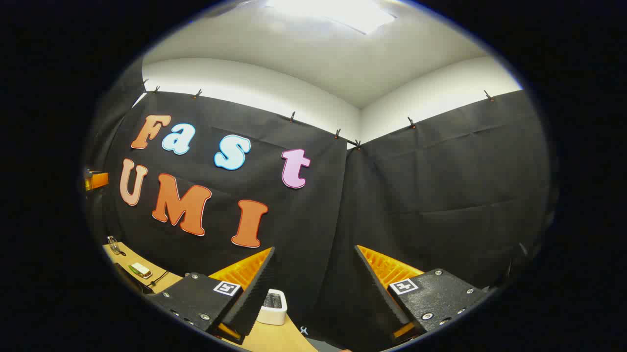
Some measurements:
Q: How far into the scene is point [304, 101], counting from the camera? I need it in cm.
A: 200.3 centimeters
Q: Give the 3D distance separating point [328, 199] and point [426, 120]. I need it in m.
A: 0.746 meters
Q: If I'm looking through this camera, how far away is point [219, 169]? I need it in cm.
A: 68.7 centimeters
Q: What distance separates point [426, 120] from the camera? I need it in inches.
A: 23.2 inches
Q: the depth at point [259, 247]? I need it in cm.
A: 71.6 centimeters
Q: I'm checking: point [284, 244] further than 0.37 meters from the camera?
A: yes
